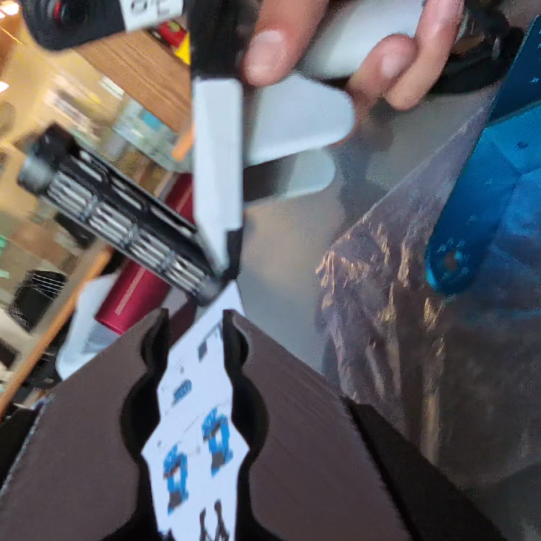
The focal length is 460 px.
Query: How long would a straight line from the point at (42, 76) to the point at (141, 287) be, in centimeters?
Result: 458.5 centimeters
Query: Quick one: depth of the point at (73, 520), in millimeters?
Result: 61 millimeters
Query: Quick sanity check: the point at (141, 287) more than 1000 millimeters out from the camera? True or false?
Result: false
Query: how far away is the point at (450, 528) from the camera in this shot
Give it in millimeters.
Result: 69 millimeters
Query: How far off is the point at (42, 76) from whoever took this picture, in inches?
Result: 169.1 inches
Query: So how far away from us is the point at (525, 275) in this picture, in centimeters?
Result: 17.3 centimeters
